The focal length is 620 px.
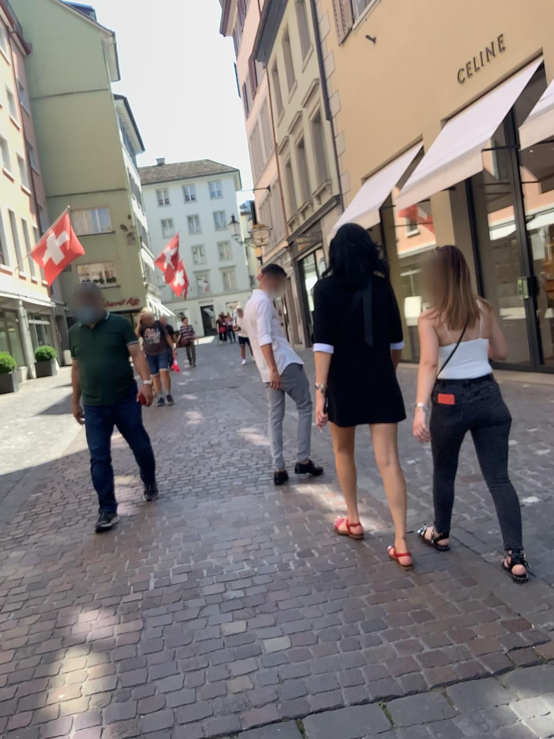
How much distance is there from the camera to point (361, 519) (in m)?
3.75

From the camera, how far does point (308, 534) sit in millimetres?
3623

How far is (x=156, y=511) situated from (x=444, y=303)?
2.57m

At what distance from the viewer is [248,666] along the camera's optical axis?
90.6 inches

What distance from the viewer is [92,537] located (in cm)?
401

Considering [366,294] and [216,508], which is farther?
[216,508]

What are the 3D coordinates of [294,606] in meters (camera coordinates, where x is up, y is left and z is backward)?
(-1.06, -0.07, -2.74)

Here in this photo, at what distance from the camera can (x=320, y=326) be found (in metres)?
3.04

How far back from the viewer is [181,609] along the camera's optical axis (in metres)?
2.84

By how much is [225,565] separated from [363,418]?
108 cm

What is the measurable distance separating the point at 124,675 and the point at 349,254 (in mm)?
2073

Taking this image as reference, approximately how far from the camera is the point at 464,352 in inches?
116

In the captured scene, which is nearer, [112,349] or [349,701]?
[349,701]

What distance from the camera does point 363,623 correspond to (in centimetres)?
253

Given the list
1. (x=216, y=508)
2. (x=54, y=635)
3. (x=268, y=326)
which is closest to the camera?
(x=54, y=635)

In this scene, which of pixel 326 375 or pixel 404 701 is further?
pixel 326 375

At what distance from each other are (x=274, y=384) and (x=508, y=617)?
2.70 meters

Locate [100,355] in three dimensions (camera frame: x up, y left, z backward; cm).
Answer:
(9, 126, -439)

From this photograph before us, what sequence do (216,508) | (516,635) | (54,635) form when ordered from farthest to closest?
(216,508), (54,635), (516,635)

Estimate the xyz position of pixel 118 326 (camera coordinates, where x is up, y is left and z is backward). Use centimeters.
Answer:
(29, 113, -439)

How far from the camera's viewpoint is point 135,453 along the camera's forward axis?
15.2 ft

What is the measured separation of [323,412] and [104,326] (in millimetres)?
2037

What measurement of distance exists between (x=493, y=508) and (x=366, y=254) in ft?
5.37
